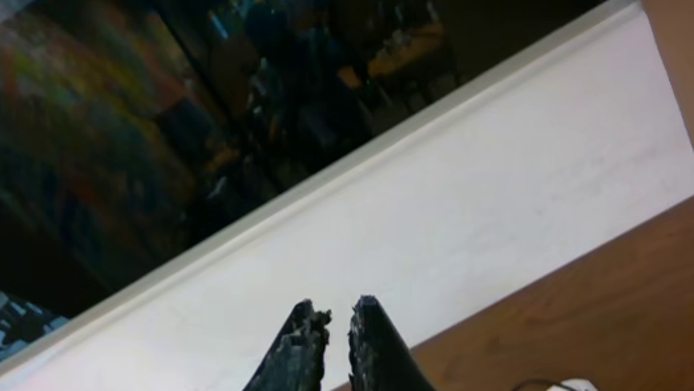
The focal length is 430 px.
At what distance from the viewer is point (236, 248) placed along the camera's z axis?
695 mm

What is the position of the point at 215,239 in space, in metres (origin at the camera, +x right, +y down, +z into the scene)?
(-0.219, 0.072, 0.707)

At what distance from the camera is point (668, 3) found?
0.600m

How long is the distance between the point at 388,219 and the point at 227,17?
1.381 feet

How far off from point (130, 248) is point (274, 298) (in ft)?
0.971

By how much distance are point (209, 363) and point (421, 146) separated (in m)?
0.530

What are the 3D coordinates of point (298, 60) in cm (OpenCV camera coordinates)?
(-8.2, -22.9, 71.5)

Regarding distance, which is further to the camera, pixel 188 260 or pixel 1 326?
pixel 1 326

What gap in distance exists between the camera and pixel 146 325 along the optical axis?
2.357ft

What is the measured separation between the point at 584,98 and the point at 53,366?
3.242 feet

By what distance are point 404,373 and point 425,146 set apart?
627mm

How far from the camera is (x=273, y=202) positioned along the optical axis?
70.9 cm

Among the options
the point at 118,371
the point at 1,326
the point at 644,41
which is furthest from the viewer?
the point at 1,326

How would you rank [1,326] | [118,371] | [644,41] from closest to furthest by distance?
1. [644,41]
2. [118,371]
3. [1,326]

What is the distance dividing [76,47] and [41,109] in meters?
0.124

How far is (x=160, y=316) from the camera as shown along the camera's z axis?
2.346 ft

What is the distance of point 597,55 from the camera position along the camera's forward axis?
0.659 metres

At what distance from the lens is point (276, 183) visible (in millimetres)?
776

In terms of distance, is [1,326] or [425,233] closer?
[425,233]

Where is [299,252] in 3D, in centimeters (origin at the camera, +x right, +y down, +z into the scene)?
(-7.8, 9.3, 70.8)

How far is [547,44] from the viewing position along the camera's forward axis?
0.663 m

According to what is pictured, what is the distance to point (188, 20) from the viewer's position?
0.671 metres
